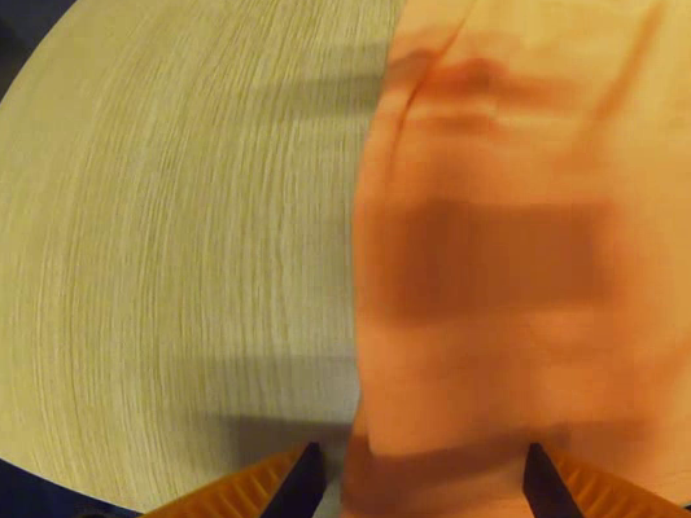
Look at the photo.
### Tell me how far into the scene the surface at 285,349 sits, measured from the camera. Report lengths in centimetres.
About 14.7 centimetres.

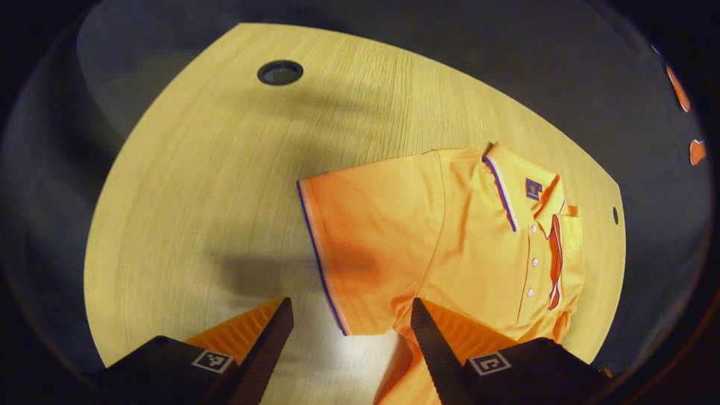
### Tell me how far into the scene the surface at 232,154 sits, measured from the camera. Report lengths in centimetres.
About 19.8 centimetres.

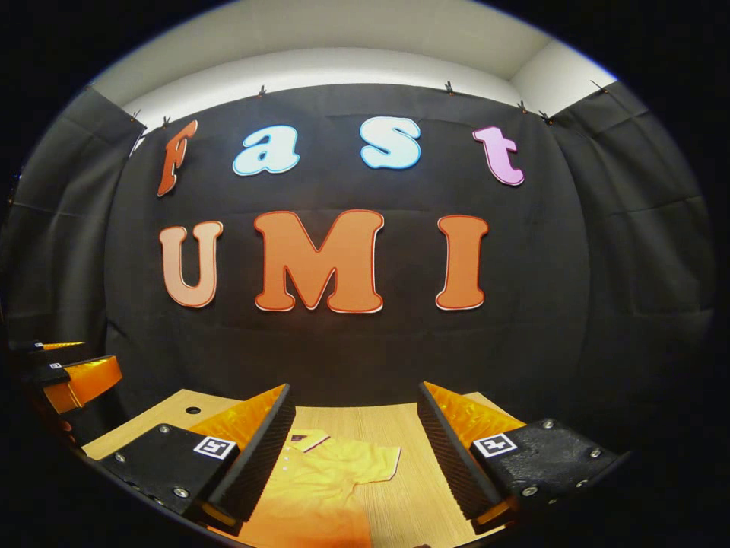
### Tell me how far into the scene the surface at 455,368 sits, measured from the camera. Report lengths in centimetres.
About 67.2 centimetres.

